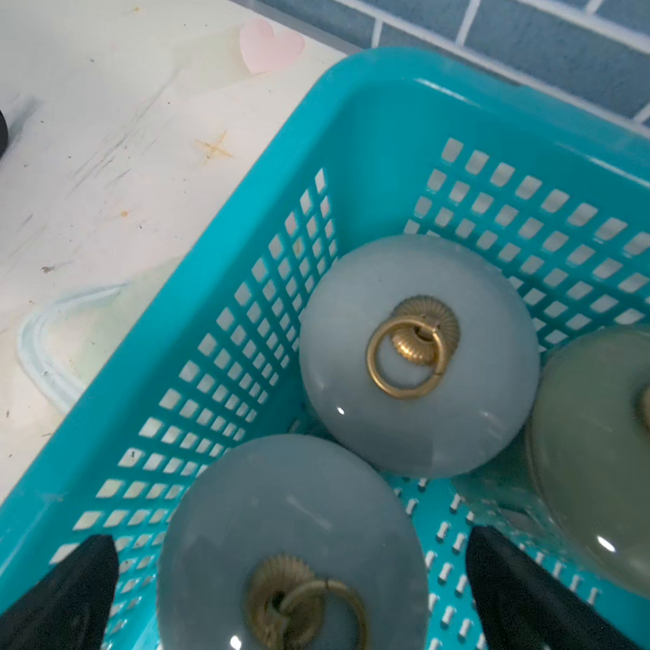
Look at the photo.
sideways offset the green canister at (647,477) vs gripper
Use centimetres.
10.8cm right
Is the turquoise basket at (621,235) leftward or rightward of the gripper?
right
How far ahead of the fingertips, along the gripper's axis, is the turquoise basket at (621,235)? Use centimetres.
roughly 7.7cm
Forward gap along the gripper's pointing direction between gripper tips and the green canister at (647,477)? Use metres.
roughly 0.016m
